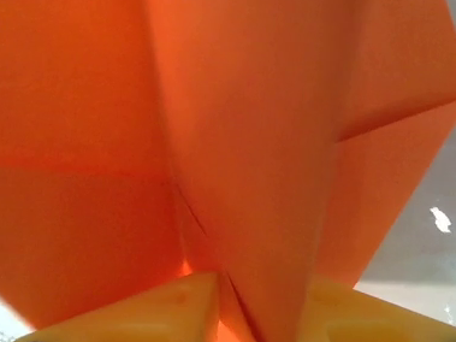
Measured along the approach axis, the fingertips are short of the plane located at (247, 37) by 0.2 in.
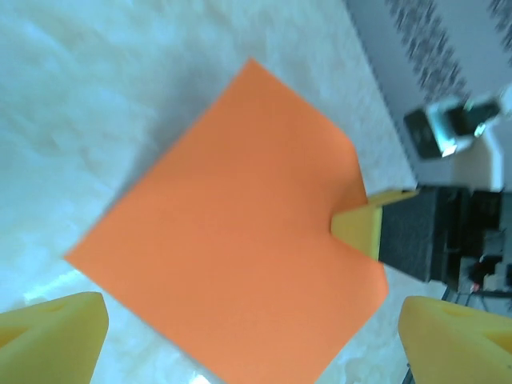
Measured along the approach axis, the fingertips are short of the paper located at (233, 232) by 4.2 in.
